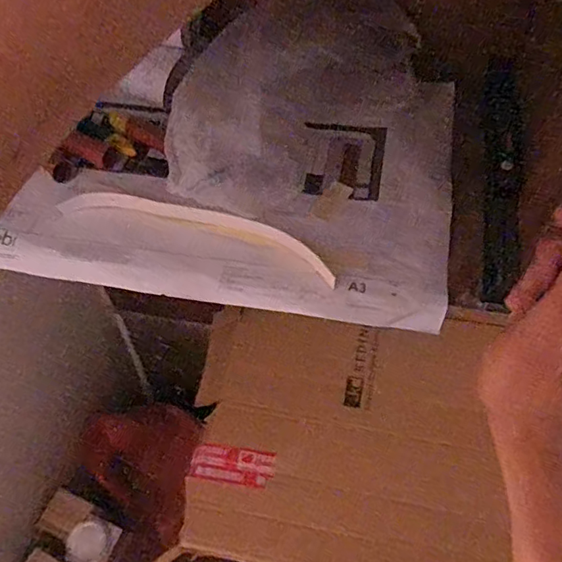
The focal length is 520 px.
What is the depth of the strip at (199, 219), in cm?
47.7
